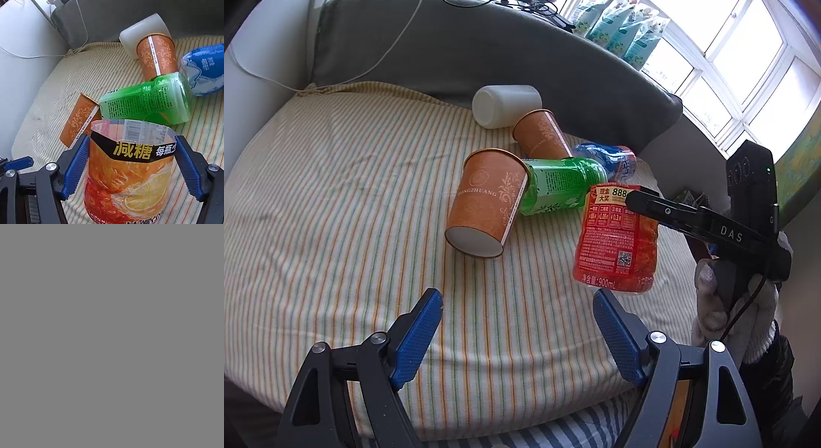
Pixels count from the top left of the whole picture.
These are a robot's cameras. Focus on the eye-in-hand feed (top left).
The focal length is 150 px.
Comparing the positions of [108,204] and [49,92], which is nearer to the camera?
[108,204]

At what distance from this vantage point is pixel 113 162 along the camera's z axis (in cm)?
9.5

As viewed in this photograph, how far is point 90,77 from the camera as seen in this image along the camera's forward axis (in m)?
0.393

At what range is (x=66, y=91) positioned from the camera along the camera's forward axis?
1.405 feet

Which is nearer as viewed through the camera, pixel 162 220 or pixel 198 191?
pixel 198 191

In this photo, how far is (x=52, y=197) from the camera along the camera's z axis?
0.185 ft

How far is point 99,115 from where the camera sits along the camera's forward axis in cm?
22.1

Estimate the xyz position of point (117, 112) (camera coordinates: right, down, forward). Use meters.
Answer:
(0.007, 0.001, 0.199)

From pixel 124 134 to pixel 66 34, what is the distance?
598 millimetres

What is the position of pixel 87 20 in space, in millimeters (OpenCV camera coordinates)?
(-88, -293, 423)

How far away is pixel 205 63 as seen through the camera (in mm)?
146

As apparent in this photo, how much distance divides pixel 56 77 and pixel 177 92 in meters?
0.479

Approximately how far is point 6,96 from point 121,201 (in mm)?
600

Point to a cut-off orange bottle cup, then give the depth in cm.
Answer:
(129,176), 9.4 cm

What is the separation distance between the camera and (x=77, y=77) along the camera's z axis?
0.431 metres

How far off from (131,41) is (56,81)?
34.7 cm

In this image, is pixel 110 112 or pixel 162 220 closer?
pixel 162 220

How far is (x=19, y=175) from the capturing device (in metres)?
0.072
